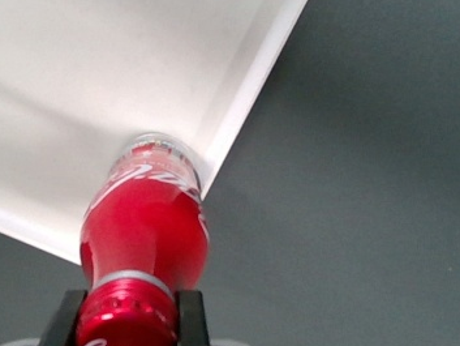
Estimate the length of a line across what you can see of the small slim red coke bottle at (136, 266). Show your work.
Physical size ≈ 4.2 cm
Endpoints: (82, 264), (200, 270)
Apparent size = √((200 - 82)² + (270 - 264)²) = 118 px
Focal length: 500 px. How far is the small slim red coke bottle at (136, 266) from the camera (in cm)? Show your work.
Depth = focal length · physical size / apparent size = 500 · 4.2 / 118 = 17.8 cm
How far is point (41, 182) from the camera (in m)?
0.307
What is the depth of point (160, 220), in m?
0.175
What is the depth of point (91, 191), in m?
0.311
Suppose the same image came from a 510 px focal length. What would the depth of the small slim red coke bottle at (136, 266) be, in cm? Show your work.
Depth = focal length · physical size / apparent size = 510 · 4.2 / 118 = 18.2 cm
